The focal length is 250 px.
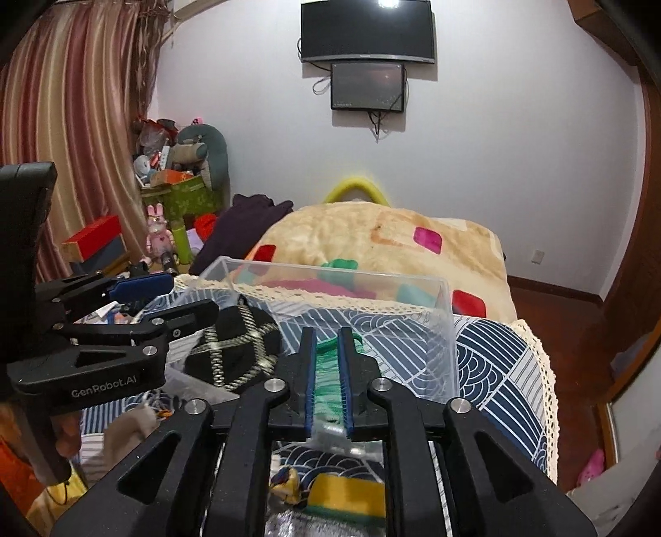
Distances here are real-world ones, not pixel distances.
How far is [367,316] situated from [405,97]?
1.26 meters

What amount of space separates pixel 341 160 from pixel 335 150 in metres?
0.07

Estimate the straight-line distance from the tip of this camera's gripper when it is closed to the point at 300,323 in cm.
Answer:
16.5

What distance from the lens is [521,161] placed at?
101.0 centimetres

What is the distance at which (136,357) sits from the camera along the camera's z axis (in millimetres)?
87

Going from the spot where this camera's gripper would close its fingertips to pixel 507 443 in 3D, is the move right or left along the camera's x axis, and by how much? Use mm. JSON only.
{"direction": "right", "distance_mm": 49}

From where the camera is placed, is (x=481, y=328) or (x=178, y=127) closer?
(x=481, y=328)

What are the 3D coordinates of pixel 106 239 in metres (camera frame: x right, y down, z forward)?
(-0.912, -0.147, 0.781)

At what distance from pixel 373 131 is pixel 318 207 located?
0.75 m

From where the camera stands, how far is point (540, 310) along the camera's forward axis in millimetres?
1191

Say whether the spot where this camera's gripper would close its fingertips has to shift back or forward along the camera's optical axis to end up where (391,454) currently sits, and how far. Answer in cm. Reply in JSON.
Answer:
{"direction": "back", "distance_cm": 8.0}

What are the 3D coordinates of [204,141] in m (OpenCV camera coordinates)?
(-0.786, -0.878, 1.389)

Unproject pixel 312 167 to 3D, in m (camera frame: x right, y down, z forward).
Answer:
(-0.064, -0.647, 1.445)

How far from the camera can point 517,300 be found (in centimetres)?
129.6

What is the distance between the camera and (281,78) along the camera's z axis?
3.845ft

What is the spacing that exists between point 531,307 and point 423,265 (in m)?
1.30

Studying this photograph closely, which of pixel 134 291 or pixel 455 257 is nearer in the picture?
pixel 134 291

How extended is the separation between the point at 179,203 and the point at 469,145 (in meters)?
1.69

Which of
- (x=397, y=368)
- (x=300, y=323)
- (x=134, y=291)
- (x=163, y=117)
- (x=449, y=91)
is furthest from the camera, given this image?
(x=163, y=117)

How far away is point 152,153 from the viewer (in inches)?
55.11

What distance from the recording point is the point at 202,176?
1442 mm

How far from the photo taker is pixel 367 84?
102.8 centimetres

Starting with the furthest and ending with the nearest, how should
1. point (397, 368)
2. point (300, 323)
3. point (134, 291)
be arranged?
point (300, 323) → point (397, 368) → point (134, 291)

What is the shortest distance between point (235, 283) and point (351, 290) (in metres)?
0.14

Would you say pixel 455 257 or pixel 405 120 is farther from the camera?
pixel 405 120

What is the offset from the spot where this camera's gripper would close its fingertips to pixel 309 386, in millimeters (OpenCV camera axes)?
(-6, 0, -51)

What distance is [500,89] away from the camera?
32.89 inches
